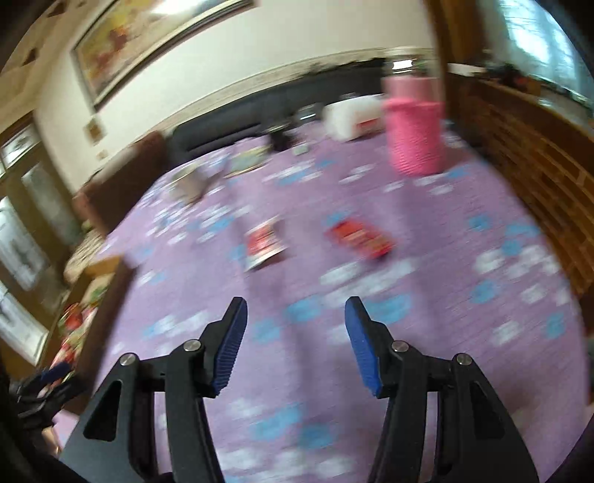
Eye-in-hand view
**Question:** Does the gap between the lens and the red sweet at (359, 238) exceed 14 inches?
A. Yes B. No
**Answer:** B

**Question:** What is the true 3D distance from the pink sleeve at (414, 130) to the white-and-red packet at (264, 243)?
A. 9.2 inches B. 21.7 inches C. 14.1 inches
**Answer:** A

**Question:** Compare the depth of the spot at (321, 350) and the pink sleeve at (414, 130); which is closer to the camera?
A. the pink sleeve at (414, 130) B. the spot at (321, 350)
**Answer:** B

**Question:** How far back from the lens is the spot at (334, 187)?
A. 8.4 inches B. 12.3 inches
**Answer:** B

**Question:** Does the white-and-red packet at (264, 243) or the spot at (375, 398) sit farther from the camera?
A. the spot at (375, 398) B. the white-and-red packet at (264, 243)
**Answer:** B

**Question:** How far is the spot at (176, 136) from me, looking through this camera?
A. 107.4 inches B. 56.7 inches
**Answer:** B

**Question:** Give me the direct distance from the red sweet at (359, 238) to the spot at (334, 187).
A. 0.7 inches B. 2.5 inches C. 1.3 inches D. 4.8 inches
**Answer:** D

